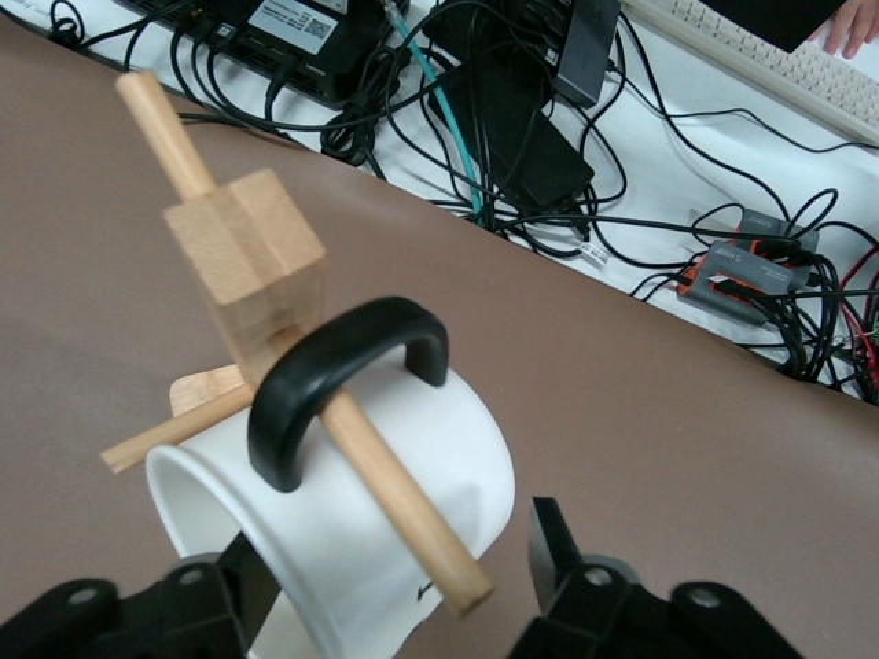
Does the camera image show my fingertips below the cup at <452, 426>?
Yep

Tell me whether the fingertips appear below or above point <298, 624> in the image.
Above

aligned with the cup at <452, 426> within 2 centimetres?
Nope

